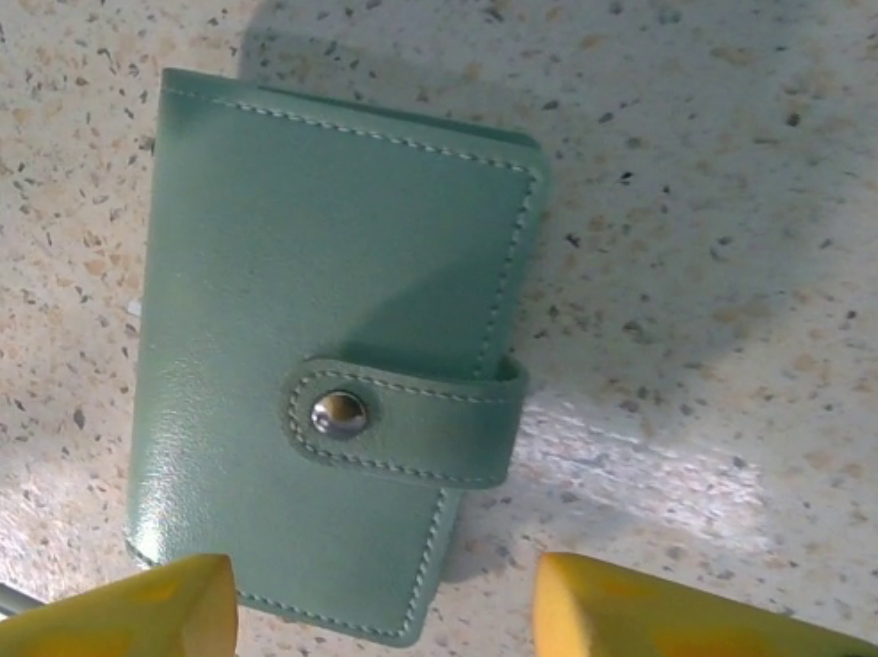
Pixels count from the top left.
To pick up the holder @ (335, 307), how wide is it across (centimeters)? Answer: Roughly 7.6 cm.
